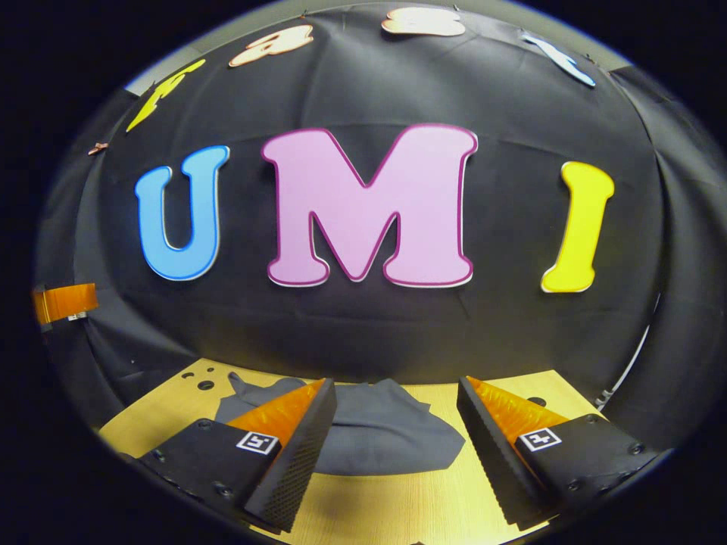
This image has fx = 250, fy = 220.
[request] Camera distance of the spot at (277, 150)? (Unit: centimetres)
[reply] About 34.0 centimetres.
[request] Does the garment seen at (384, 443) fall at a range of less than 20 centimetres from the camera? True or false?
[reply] False.
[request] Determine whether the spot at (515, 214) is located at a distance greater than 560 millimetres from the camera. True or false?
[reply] False.
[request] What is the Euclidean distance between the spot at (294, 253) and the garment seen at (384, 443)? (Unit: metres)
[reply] I'd say 0.413 metres.
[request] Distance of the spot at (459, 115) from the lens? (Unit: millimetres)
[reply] The camera is 294 millimetres from the spot at (459, 115).
